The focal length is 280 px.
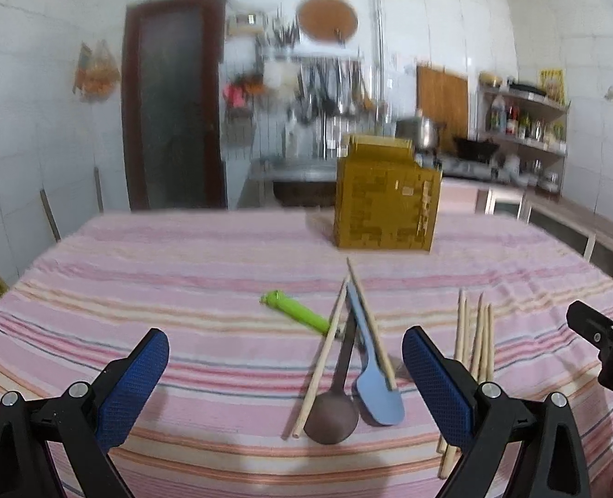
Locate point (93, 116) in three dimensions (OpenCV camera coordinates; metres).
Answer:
(-1.340, -0.866, 1.292)

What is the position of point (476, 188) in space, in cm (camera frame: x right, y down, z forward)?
(85.9, -30.4, 122.2)

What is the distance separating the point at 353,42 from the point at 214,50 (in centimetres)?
82.3

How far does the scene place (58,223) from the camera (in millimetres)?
1069

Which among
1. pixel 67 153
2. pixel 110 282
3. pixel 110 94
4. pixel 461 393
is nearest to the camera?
pixel 461 393

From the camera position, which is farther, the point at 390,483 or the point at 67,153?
the point at 67,153

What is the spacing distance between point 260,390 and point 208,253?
0.24 metres

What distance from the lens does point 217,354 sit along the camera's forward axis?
0.21 metres

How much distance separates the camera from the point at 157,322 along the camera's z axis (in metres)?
0.24

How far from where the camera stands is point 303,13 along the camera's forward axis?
124.7 cm

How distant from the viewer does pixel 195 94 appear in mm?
1394

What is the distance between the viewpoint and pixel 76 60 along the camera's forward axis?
96.0 cm

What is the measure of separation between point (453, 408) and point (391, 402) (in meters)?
0.13

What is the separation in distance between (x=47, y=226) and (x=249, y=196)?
46.68 inches

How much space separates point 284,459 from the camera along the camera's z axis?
0.14 m

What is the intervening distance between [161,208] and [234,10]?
1.34m

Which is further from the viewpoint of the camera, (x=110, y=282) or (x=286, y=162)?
(x=286, y=162)

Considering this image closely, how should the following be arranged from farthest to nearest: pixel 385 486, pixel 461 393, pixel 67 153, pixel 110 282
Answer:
pixel 67 153 > pixel 110 282 > pixel 385 486 > pixel 461 393

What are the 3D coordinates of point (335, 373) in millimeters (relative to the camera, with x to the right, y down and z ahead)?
(24, 95, 202)

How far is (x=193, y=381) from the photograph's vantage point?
0.601 ft

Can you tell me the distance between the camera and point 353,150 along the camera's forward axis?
43.5 centimetres

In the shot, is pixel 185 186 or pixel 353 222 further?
pixel 185 186

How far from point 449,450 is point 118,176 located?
6.450 feet
